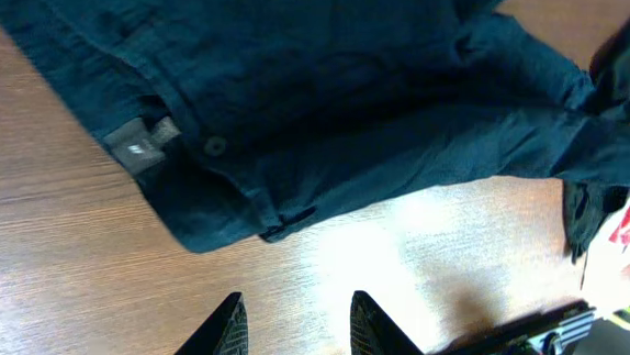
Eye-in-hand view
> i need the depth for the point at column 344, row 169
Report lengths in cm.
The point at column 344, row 169 sits about 26.4 cm away.
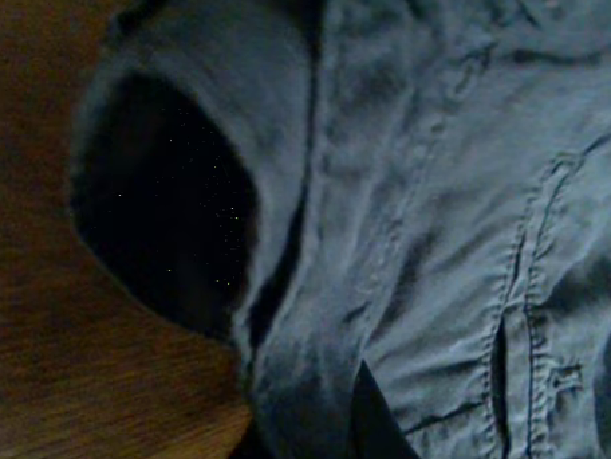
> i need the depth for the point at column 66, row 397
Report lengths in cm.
The point at column 66, row 397 sits about 7.9 cm away.
